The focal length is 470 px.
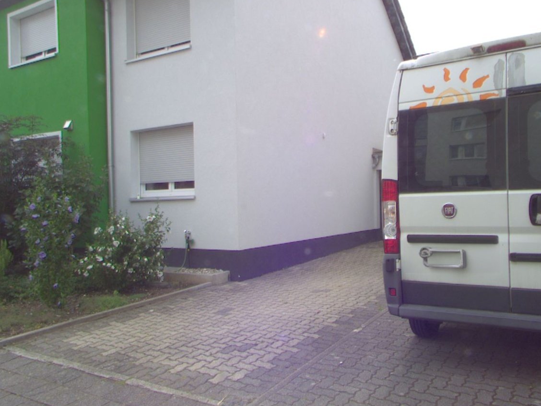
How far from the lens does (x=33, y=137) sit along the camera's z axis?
30.0ft

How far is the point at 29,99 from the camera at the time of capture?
1048cm

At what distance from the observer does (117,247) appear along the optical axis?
7121 mm

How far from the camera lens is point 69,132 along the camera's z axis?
381 inches

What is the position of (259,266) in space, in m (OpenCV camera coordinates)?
(-0.20, 1.10, 8.54)

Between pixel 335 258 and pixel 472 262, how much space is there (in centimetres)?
692

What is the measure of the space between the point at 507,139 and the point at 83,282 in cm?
663

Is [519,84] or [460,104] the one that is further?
[460,104]

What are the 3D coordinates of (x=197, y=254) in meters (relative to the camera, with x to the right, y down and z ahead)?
(-1.30, 0.89, 8.52)

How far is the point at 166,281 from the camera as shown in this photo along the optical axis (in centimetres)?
809

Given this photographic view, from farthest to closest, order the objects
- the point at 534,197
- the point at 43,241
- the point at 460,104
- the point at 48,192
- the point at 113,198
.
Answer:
the point at 113,198 → the point at 48,192 → the point at 43,241 → the point at 460,104 → the point at 534,197

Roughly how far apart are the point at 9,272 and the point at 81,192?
174 cm

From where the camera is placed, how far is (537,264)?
3.27 meters

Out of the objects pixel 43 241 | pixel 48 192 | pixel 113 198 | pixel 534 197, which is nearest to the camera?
pixel 534 197

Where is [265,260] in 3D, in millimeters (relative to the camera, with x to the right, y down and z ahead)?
(-87, 1021, 8714)

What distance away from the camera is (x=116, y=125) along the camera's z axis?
971 cm

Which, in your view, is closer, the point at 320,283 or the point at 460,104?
the point at 460,104

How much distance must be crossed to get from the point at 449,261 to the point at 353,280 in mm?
4258

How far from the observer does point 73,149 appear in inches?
379

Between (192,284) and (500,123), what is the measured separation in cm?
545

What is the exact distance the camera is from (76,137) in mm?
9567

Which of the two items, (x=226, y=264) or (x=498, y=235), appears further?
(x=226, y=264)

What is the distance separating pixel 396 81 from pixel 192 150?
556 cm
